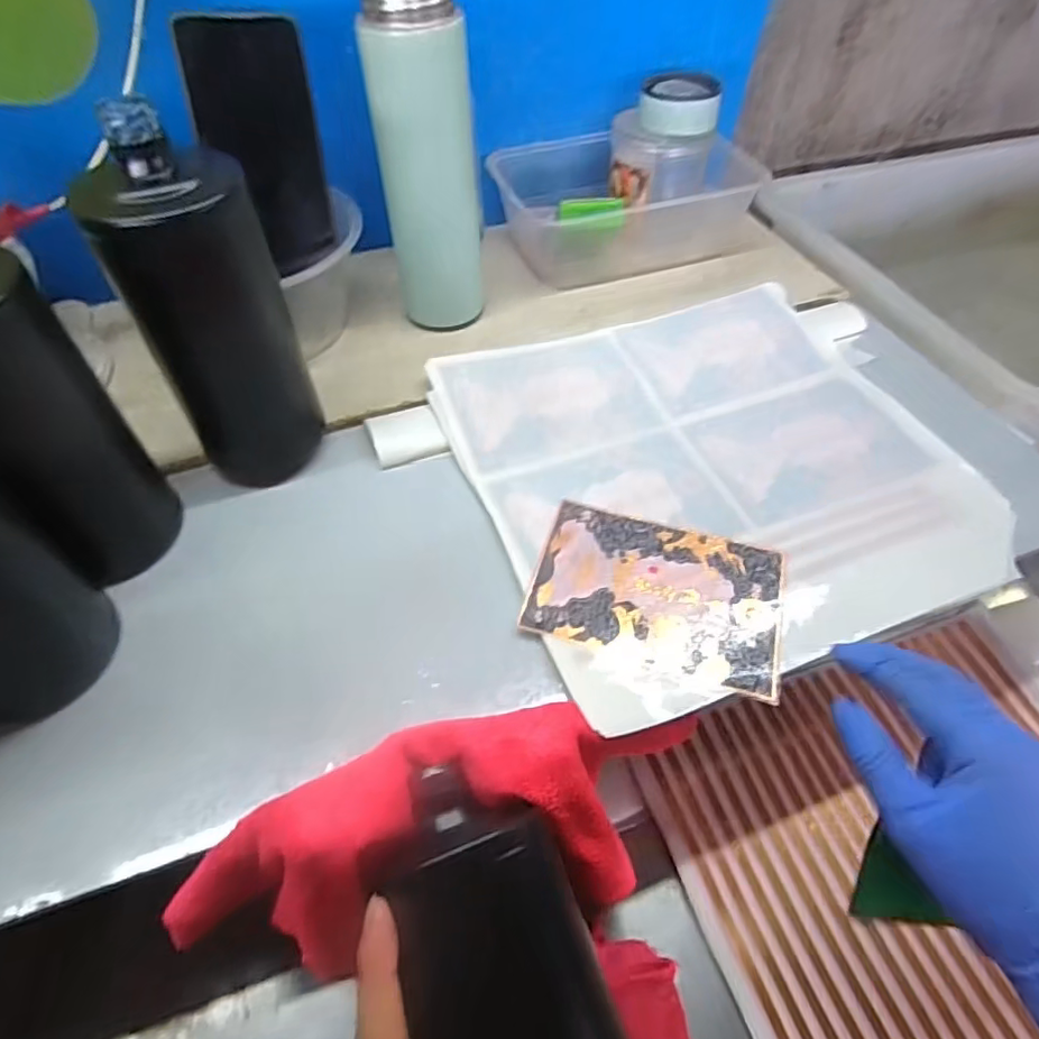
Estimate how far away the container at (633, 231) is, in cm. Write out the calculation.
Endpoints: (505, 221), (767, 176)
Actual span ≈ 23.3 cm
Span in the image = sqrt((767 - 505)^2 + (221 - 176)^2) = 266 px
Focal length ≈ 640 px
Depth = focal length * actual span / span in the image = 640 * 23.3 / 266 = 56.1 cm
